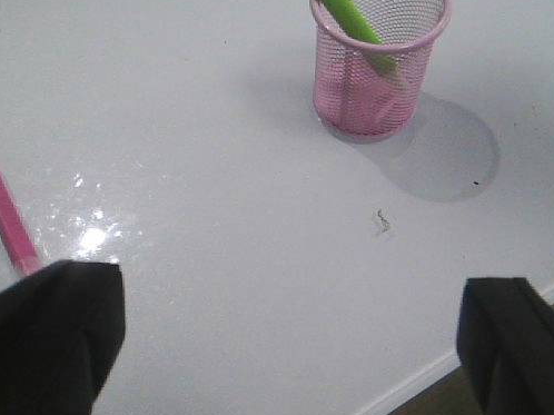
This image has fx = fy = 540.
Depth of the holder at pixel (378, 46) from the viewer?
approx. 12.5 inches
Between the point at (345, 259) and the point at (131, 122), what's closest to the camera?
the point at (345, 259)
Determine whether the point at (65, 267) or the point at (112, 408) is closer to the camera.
the point at (65, 267)
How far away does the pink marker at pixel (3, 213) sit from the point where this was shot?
approx. 14.7 inches
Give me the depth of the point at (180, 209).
approx. 15.1 inches
